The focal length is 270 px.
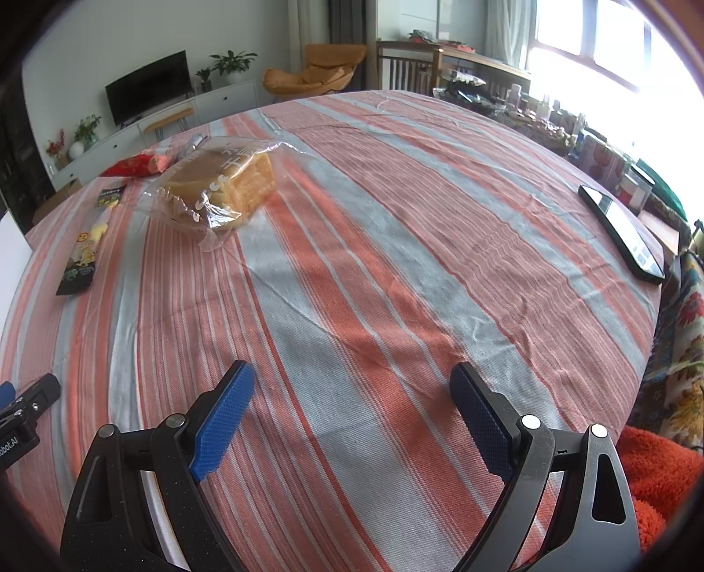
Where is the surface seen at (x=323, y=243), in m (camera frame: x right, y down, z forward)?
(-0.016, -0.031, 0.167)

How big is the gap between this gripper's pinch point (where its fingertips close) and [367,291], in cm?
4.0

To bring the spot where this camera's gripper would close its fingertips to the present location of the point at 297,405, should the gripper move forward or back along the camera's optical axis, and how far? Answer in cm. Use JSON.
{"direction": "back", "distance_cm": 2.4}

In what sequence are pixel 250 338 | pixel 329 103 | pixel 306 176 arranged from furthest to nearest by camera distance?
pixel 329 103
pixel 306 176
pixel 250 338

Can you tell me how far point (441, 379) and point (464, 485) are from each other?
0.048 m

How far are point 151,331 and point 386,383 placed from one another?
134mm

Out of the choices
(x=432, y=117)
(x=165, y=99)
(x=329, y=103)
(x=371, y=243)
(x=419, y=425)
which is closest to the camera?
(x=419, y=425)

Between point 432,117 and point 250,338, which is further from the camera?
point 432,117

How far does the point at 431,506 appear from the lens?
76mm

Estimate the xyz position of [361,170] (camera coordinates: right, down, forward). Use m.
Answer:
(0.011, -0.111, 0.229)

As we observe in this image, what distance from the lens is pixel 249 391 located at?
0.102m

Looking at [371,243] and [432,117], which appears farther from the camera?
[432,117]

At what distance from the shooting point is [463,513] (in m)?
0.073

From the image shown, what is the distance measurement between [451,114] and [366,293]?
45.1 cm

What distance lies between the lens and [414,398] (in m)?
0.106

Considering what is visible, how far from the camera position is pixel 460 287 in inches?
5.56

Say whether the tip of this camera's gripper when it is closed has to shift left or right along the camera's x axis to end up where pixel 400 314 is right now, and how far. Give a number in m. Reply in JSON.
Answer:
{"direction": "right", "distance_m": 0.024}

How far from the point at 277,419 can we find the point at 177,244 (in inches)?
6.03

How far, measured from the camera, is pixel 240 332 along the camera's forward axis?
5.05 inches

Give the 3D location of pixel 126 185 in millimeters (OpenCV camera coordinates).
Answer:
(-322, -156, 271)

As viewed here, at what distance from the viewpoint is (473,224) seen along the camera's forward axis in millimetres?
178

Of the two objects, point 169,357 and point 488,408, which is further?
point 169,357

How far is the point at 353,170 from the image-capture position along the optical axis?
0.228 m

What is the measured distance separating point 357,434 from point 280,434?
0.103 ft

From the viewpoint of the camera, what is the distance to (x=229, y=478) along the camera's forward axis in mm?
84

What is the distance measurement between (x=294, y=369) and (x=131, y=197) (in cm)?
31.5

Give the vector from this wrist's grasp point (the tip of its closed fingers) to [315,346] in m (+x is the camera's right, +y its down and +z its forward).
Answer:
(-0.017, -0.012, -0.006)
